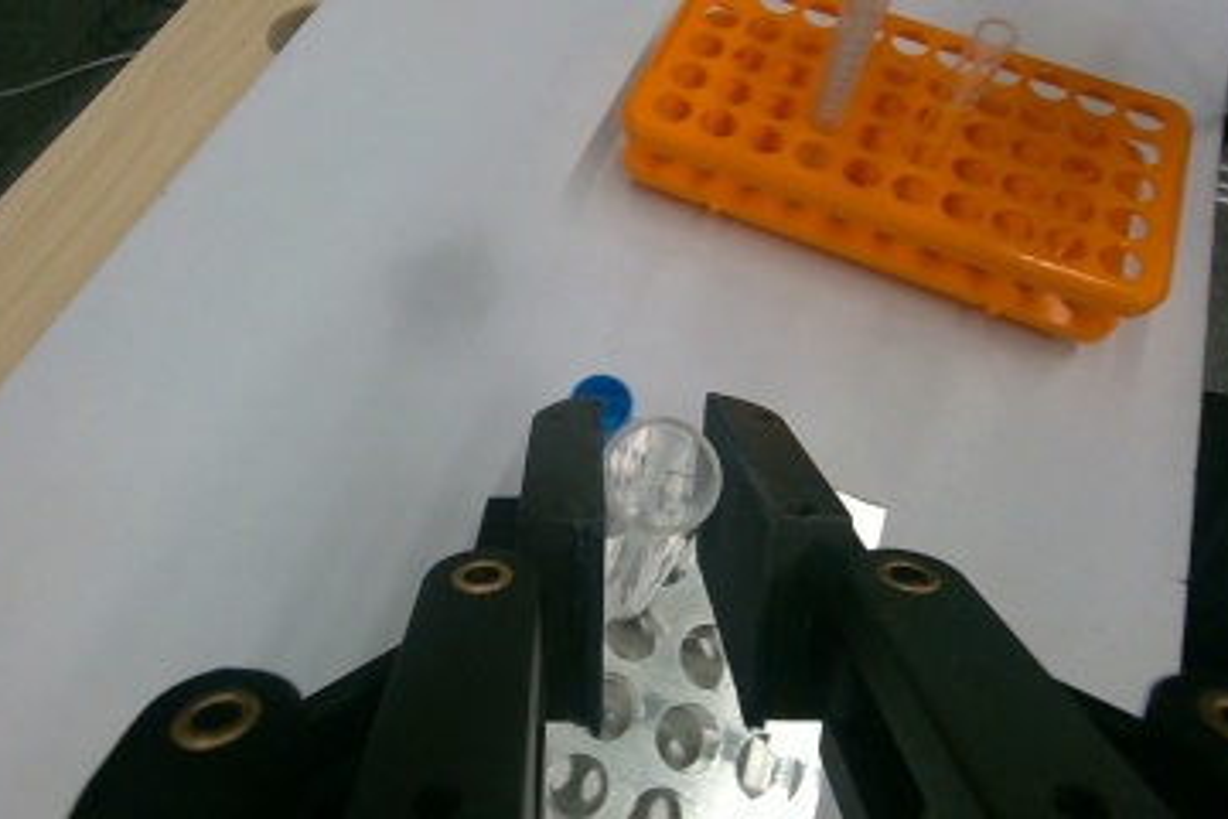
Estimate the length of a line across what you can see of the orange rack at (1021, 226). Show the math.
Real size ~ 23.8 cm
Opposite edges: (650, 71), (1173, 237)
Apparent size = sqrt((1173 - 650)**2 + (237 - 71)**2) = 549 px
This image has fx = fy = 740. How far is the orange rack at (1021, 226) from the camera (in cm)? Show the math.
Depth = focal length * real size / apparent size = 740 * 23.8 / 549 = 32.1 cm
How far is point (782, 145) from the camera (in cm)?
33.3
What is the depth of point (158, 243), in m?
0.361
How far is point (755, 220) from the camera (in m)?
0.353
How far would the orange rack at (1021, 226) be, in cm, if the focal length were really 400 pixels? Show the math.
Depth = focal length * real size / apparent size = 400 * 23.8 / 549 = 17.3 cm
